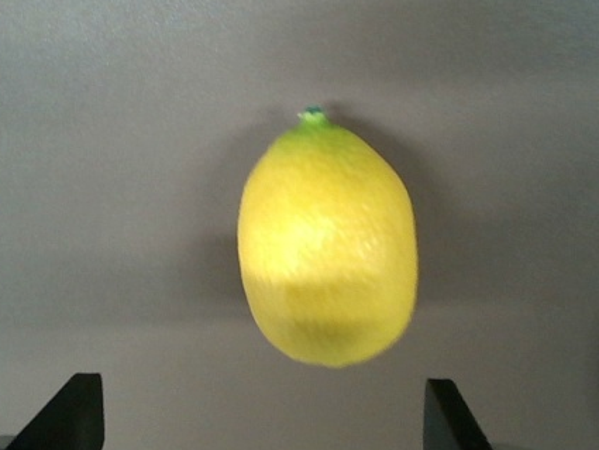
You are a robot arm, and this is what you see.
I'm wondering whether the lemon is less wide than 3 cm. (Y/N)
N
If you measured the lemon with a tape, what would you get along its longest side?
9.4 cm or so.
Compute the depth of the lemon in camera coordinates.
Roughly 17.0 cm from the viewpoint.
